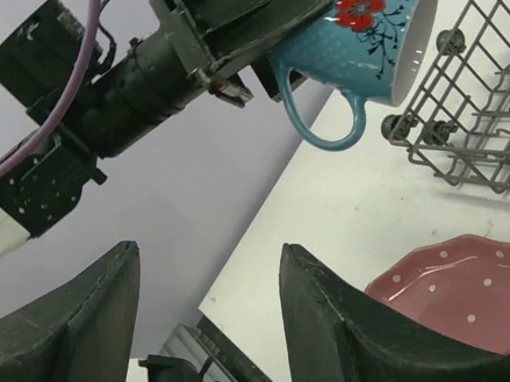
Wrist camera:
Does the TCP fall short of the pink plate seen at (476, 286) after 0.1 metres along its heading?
Yes.
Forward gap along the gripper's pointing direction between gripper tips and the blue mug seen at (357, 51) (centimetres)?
The blue mug seen at (357, 51) is 16.3 centimetres ahead.
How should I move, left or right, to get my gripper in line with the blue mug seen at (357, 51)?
Right, judging by the image.
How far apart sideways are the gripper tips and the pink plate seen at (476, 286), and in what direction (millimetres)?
216 millimetres right.
